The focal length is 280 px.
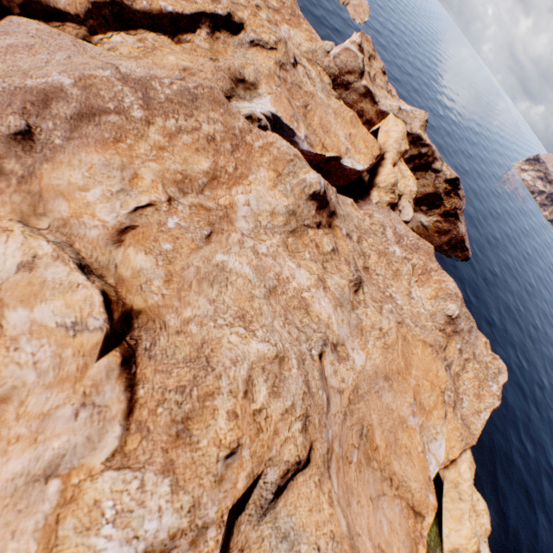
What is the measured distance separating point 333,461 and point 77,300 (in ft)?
50.7

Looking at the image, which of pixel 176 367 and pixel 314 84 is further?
pixel 314 84

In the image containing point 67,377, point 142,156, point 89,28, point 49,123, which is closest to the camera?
point 67,377

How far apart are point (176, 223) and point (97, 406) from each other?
10661 mm

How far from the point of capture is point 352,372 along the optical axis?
19.1 m

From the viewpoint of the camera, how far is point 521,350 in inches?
2562

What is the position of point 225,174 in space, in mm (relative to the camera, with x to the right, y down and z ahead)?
(-3852, -7672, 20719)

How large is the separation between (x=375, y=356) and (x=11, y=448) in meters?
20.1

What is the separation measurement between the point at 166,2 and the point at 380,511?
43.3m

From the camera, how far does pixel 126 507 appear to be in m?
9.80

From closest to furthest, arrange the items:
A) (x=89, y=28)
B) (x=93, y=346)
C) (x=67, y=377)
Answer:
(x=67, y=377) < (x=93, y=346) < (x=89, y=28)

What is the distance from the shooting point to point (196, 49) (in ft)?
88.7

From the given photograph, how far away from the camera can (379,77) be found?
60750mm

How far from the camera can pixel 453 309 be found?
119ft

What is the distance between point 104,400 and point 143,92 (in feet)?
60.1

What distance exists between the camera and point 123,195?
15.8 m

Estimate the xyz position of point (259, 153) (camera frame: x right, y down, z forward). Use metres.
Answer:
(-1.42, -10.40, 23.36)

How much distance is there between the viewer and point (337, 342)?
19484 millimetres

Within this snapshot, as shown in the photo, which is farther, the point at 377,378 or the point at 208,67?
the point at 208,67

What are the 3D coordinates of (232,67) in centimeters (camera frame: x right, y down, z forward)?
(-387, -1849, 2450)

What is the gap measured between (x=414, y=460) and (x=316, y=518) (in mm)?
9729

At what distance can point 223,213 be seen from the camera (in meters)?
19.6

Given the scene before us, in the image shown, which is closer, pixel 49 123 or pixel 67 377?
pixel 67 377
